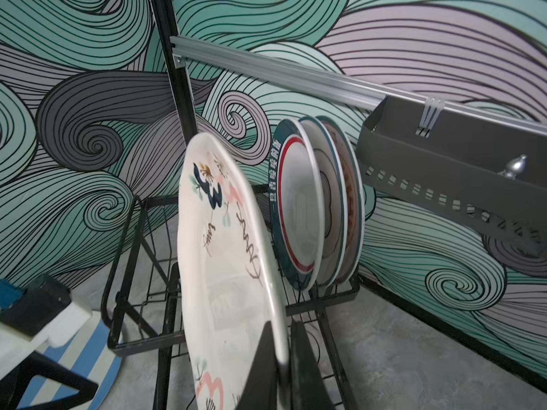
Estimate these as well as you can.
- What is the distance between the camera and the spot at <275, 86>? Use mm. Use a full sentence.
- The distance between the lens and the spot at <275, 86> is 452 millimetres.
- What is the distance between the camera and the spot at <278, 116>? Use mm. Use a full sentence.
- The distance between the lens and the spot at <278, 116> is 487 millimetres.
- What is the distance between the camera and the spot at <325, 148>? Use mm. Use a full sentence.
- The distance between the lens and the spot at <325, 148> is 223 millimetres.
